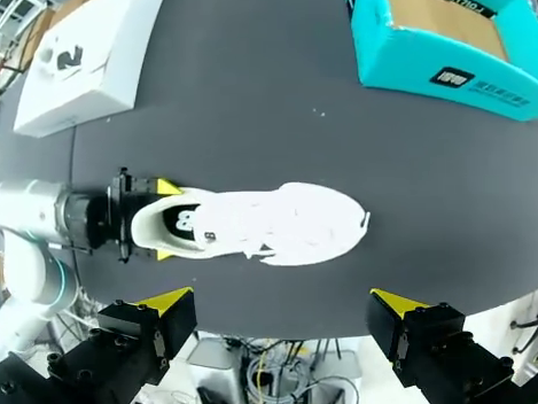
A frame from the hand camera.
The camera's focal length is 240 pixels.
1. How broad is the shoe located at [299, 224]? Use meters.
about 0.075 m
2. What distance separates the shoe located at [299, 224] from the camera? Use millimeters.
about 266 mm
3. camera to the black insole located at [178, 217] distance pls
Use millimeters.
about 316 mm
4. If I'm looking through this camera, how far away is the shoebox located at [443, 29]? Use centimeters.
about 30.0 cm
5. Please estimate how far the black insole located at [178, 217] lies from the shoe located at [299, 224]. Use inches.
about 6.7 in
